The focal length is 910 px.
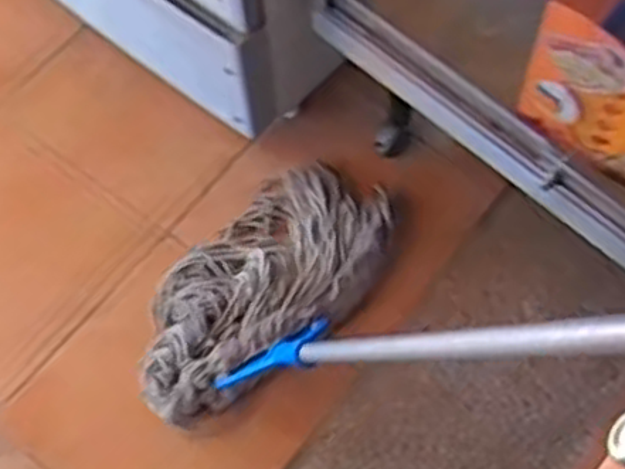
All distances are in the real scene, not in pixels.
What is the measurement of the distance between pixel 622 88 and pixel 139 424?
0.837 m

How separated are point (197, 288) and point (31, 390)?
0.937 ft

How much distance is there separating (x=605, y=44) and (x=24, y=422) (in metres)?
0.970

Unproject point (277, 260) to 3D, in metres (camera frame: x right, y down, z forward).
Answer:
(-0.052, 0.042, 1.438)

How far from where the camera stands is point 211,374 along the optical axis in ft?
4.398

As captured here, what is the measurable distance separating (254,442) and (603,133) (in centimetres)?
67.0

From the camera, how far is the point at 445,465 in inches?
51.68

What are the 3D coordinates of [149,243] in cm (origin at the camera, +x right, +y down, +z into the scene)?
(-26.0, 1.6, 151.4)

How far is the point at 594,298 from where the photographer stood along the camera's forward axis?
4.665 feet

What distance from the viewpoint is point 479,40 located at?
152.7 centimetres

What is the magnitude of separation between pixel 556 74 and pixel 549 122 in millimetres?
85

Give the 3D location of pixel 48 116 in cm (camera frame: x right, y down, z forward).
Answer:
(-44.5, -19.9, 162.3)

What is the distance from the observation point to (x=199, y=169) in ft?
5.107

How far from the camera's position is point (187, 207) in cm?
153.5

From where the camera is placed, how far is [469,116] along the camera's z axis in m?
1.240

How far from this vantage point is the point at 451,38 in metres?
1.546

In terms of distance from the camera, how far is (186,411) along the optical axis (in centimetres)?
135.8

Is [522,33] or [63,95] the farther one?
[63,95]

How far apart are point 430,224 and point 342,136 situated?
0.220 meters
